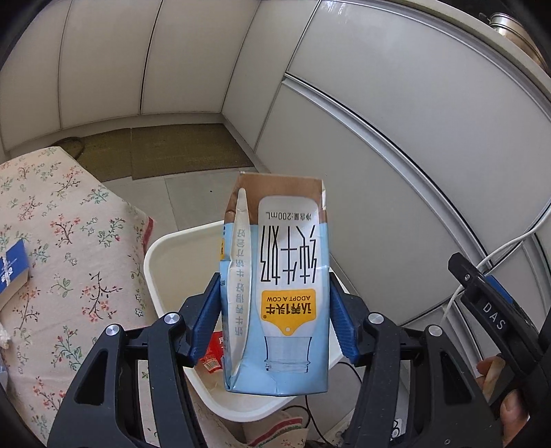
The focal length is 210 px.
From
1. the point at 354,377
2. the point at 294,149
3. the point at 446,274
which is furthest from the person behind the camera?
the point at 294,149

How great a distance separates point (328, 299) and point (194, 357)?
0.214 feet

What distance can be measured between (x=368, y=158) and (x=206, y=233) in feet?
1.179

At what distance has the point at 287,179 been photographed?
11.6 cm

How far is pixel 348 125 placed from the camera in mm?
427

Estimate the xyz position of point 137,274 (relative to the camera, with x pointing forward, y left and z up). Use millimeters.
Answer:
(203, 158, -56)

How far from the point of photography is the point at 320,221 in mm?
110

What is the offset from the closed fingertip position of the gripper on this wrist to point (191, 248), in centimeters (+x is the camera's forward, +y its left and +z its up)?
(12.7, 10.7, 0.5)

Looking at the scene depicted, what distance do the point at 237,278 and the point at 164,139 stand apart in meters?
0.911

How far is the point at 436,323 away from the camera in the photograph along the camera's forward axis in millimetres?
322

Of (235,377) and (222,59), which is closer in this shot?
(235,377)

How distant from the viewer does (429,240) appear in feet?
1.089

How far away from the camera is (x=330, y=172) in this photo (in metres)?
0.506

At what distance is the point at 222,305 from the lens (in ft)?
0.318

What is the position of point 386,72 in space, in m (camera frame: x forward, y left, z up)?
(0.312, -0.232, 0.320)

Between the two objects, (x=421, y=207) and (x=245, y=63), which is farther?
(x=245, y=63)

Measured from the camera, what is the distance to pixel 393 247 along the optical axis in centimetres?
40.3

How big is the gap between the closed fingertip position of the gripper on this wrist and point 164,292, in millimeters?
200

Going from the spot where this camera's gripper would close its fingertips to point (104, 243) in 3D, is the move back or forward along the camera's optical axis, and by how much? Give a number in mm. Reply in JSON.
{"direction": "forward", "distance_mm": 60}

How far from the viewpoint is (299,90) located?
0.515m

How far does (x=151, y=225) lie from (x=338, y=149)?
43.0cm

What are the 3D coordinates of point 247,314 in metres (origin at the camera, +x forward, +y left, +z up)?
(0.094, 0.013, -0.042)

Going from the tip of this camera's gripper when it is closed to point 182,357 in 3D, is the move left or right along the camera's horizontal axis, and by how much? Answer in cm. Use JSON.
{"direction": "left", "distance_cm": 3.3}

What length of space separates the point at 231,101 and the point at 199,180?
43.0cm

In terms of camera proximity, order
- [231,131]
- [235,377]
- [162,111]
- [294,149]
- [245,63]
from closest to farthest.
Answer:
1. [235,377]
2. [294,149]
3. [245,63]
4. [162,111]
5. [231,131]

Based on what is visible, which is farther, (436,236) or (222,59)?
(222,59)

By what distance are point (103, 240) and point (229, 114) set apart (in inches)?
33.88
